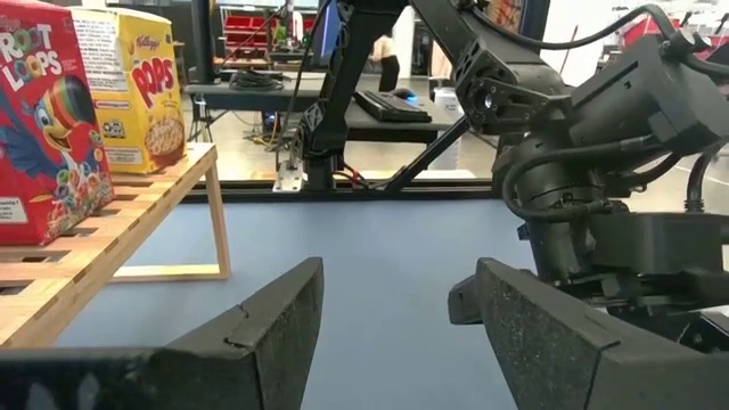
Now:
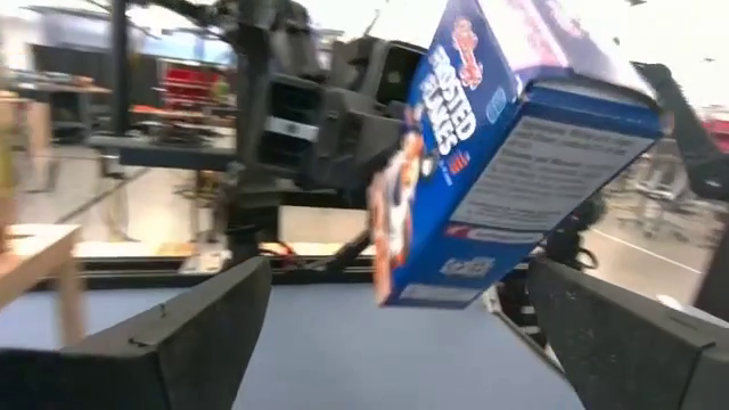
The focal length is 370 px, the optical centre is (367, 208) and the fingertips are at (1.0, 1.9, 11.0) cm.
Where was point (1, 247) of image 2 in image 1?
[182, 153]
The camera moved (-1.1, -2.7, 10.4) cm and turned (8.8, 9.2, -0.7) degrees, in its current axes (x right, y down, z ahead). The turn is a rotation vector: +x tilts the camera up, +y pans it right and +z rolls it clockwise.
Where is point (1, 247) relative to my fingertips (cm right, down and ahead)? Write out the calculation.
In image 1: (182, 153)
Lens distortion: small
Without the rotation = (182, 153) rotated by (-8.8, -9.2, 0.7) degrees = (104, 205)
Shift in x = 104 - 1 = 103 px
Pixels from centre = 104 - 367 = -263 px
Depth = (focal length * move right - pixels from centre * move ahead) / shift = (370 * (-1.1) - (-263) * 10.4) / 103 = (-407 - (-2735.2)) / 103 = 2328.2 / 103 = 22.6 cm
Right of the camera ≈ -22.7 cm
Down from the camera ≈ 2.4 cm
From the fingertips = (right, down, depth) - fingertips = (-22.7, 2.4, 22.6) - (1.0, 1.9, 11.0) = (-23.7, 0.5, 11.6) cm
If I closed now, would that point be between the fingertips? no
